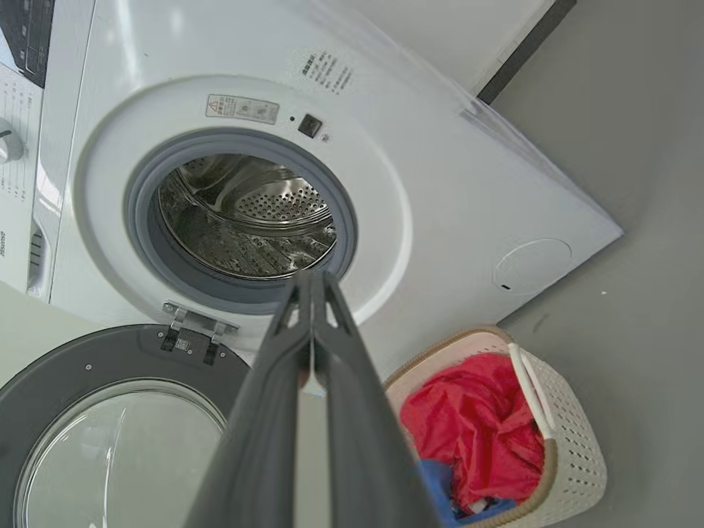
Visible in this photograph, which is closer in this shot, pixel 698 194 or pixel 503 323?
pixel 698 194

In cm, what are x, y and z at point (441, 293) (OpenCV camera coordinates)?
(14.0, 4.7, 60.2)

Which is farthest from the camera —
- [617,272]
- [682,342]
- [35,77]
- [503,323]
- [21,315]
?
[21,315]

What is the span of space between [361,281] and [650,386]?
1.283 feet

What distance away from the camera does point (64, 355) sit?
487 mm

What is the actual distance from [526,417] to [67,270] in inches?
27.16

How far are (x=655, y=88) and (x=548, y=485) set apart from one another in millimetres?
640

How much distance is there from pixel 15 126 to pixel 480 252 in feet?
2.113

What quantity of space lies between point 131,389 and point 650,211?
81.9 centimetres

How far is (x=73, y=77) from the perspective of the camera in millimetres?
353

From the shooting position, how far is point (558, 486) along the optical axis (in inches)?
15.40

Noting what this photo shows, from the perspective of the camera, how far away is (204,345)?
61.2 cm

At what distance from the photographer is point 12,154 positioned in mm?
402

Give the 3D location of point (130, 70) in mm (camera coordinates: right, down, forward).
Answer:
(-234, -206, 349)

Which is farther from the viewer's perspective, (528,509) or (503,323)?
(503,323)

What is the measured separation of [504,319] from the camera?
0.686 meters

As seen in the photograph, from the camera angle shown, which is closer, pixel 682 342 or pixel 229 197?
pixel 682 342

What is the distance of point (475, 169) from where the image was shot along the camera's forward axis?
45.8 centimetres

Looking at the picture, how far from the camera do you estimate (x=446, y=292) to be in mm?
603

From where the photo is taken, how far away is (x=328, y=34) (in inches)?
13.57

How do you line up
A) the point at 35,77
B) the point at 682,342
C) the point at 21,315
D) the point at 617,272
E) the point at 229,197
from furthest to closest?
the point at 21,315, the point at 229,197, the point at 617,272, the point at 682,342, the point at 35,77

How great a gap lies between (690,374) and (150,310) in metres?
0.772

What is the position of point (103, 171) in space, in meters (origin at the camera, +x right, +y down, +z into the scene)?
(-0.326, -0.121, 0.431)
